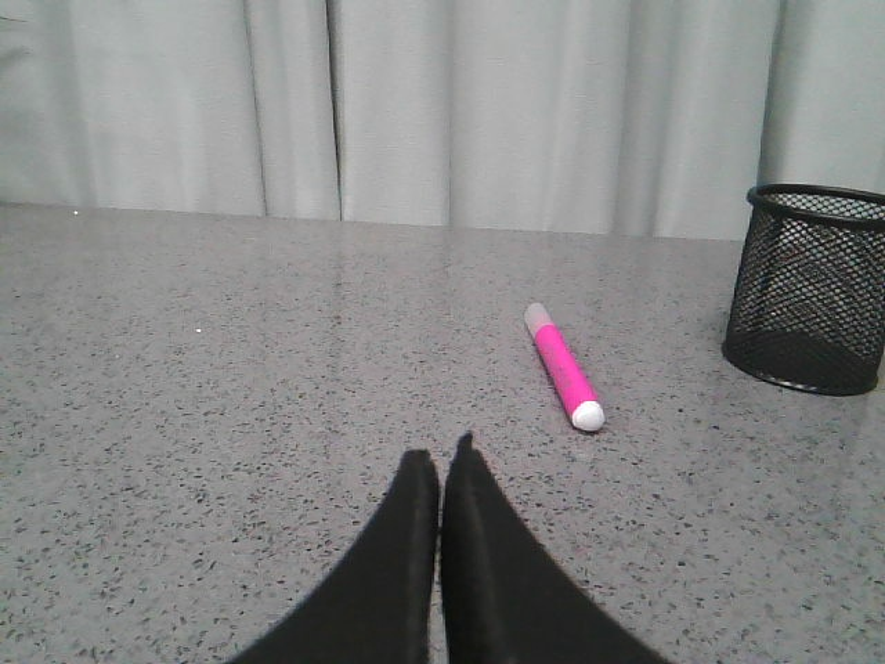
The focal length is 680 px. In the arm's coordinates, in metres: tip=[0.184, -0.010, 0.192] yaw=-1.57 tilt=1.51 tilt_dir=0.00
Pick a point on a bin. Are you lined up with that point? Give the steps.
Bin: at (809, 289)
Going straight down, the gripper lands: below the image
Gap right in the image ≈ 0.196 m
Gap up in the image ≈ 0.231 m
Image right, in the arm's axes = (cos(yaw), sin(yaw)) = (cos(-1.57), sin(-1.57)) = (0.001, -1.000)
Image up, in the arm's axes = (-sin(yaw), cos(yaw)) = (1.000, 0.001)
Move = gap right × image right + gap up × image up = 0.196 × (0.001, -1.000) + 0.231 × (1.000, 0.001) = (0.231, -0.196) m
New position = tip + move = (0.184, -0.010) + (0.231, -0.196) = (0.415, -0.206) m
Length of the move = √(0.231² + (-0.196)²) = 0.303 m
Lined up (within 0.02 m)? 0.303 ≥ 0.02, so no
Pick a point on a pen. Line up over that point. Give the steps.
Pen: at (564, 365)
Going straight down, the gripper lands: below the image
Gap right in the image ≈ 0.072 m
Gap up in the image ≈ 0.214 m
Image right, in the arm's axes = (cos(yaw), sin(yaw)) = (cos(-1.57), sin(-1.57)) = (0.001, -1.000)
Image up, in the arm's axes = (-sin(yaw), cos(yaw)) = (1.000, 0.001)
Move = gap right × image right + gap up × image up = 0.072 × (0.001, -1.000) + 0.214 × (1.000, 0.001) = (0.214, -0.072) m
New position = tip + move = (0.184, -0.010) + (0.214, -0.072) = (0.398, -0.082) m
Length of the move = √(0.214² + (-0.072)²) = 0.226 m
Already lined up (within 0.02 m)? 0.226 ≥ 0.02, so no
